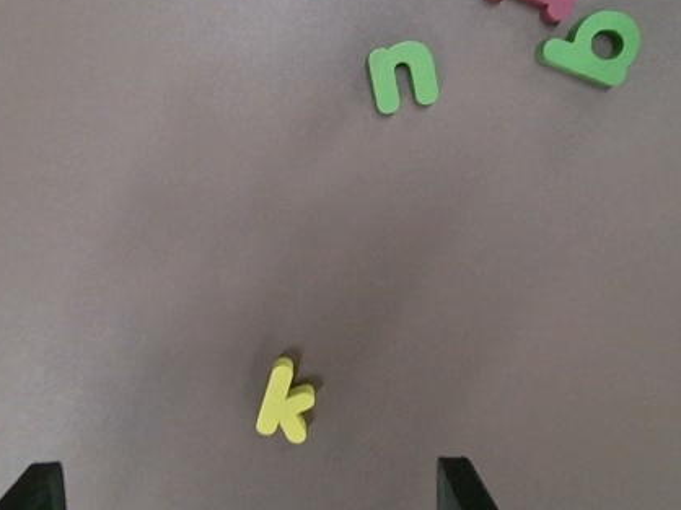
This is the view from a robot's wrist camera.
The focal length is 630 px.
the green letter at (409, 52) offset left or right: 53 millimetres to the right
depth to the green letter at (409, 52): 228 millimetres
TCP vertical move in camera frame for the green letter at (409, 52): up
